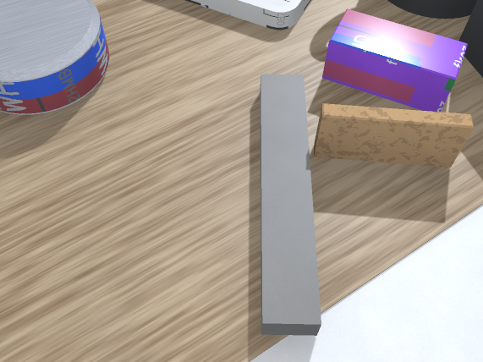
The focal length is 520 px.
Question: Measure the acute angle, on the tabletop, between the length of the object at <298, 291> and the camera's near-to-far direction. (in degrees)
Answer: 0

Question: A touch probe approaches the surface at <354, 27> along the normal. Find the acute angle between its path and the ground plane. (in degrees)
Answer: 90

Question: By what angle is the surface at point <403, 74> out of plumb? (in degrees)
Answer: 0

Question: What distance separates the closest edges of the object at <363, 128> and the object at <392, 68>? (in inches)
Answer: 1

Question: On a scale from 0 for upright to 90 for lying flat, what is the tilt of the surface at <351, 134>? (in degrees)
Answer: 0

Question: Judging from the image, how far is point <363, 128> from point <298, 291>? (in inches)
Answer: 4

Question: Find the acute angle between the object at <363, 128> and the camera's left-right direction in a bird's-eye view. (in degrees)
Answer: 5

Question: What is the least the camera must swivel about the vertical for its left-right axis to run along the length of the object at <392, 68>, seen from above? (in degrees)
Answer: 25

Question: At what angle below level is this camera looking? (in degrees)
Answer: 56

